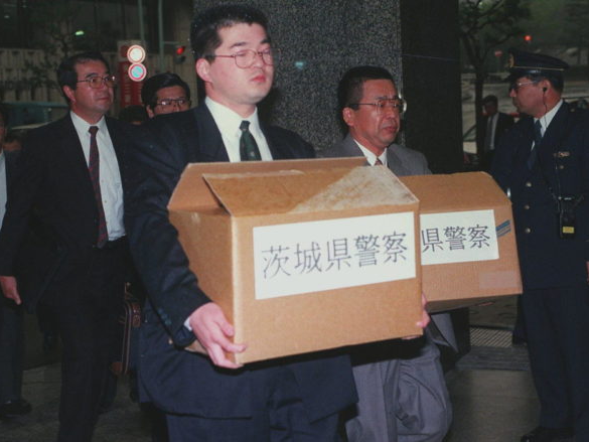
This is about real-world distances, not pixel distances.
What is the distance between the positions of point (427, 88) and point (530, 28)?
6245 centimetres

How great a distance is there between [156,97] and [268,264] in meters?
3.59

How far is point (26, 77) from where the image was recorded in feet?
133

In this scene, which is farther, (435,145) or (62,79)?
(435,145)

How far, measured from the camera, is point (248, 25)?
2685 millimetres

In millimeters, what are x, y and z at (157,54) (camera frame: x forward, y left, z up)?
(45621, 6867, 8332)

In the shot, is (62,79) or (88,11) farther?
(88,11)

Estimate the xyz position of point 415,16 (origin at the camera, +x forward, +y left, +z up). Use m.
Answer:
(5.49, -0.73, 1.24)

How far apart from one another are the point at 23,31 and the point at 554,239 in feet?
130

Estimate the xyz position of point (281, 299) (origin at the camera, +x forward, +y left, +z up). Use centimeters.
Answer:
(225, 3, -19)

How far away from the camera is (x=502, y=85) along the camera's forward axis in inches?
2327

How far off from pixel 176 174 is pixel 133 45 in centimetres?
2154

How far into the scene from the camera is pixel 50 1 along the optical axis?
127 feet

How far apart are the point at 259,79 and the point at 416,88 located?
3.00 metres

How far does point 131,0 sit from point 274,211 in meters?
45.1

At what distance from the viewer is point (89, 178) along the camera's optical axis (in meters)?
4.67

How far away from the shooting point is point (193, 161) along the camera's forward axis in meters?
2.64

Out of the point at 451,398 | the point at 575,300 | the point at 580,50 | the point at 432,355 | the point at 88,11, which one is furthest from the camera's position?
the point at 580,50

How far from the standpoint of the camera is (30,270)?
4.66m

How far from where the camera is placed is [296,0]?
534 cm

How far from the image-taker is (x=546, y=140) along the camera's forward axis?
15.1 feet

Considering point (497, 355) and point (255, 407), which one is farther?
point (497, 355)

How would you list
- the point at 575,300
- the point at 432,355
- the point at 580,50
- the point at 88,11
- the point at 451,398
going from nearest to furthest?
the point at 432,355 → the point at 575,300 → the point at 451,398 → the point at 88,11 → the point at 580,50
